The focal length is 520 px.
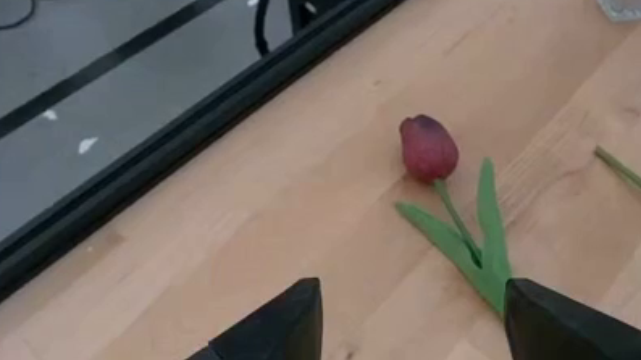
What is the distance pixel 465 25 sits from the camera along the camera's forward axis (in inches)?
16.77

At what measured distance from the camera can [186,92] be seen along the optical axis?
1.65m

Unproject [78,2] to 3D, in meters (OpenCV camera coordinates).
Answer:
(-0.828, -0.608, 1.926)

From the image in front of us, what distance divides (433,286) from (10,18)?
6.663ft

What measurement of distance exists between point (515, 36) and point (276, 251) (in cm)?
26.1

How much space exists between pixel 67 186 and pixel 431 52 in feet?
4.28

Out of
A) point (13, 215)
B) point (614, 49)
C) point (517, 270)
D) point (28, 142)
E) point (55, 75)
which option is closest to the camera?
point (517, 270)

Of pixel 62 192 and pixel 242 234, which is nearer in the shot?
pixel 242 234

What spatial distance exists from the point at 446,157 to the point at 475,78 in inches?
4.08

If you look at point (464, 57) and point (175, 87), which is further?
point (175, 87)

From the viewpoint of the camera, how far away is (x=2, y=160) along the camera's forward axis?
1.53m

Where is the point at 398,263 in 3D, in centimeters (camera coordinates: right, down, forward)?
(4.6, 5.0, 30.6)

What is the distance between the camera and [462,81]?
0.39 meters

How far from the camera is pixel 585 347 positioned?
2.76 inches

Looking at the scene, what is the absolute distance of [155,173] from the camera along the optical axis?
0.35 m

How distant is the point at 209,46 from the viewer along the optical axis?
5.797 feet

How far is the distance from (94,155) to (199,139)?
4.207ft

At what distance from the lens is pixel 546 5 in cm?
43.5

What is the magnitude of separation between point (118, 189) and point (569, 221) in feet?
0.92

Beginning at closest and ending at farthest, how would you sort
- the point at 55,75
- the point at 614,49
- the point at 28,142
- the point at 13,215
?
the point at 614,49
the point at 13,215
the point at 28,142
the point at 55,75

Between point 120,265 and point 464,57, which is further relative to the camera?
point 464,57

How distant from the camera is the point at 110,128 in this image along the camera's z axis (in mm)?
1580

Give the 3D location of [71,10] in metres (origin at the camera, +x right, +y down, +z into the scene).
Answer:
(-0.841, -0.573, 1.904)
